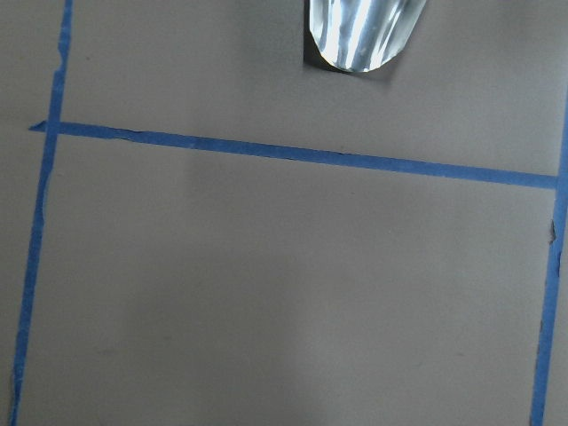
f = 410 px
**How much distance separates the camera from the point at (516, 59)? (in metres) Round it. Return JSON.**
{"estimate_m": 0.32}

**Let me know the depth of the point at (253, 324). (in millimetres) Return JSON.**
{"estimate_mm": 322}

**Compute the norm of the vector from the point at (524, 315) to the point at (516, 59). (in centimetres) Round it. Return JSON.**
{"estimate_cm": 20}

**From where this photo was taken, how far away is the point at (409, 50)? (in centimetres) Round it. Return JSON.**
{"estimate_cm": 32}

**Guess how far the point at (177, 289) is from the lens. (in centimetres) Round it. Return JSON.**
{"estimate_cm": 32}

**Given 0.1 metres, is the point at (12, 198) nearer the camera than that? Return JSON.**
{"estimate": false}

